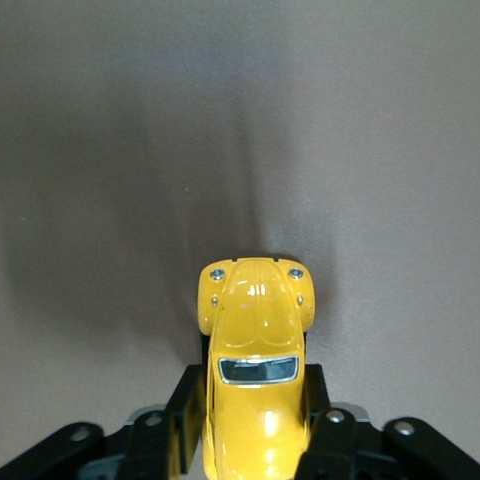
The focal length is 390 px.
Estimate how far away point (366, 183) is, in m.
0.166
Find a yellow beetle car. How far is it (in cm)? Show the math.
Position in the image: (256, 302)
Edge pixels: (207, 368), (304, 368)
Span in pixels = 304 − 207 = 97 px
True span ≈ 3.5 cm
Distance = focal length × true span / span in pixels = 390 × 3.5 / 97 = 14.1 cm
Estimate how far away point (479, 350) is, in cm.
18.1
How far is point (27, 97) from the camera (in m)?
0.148
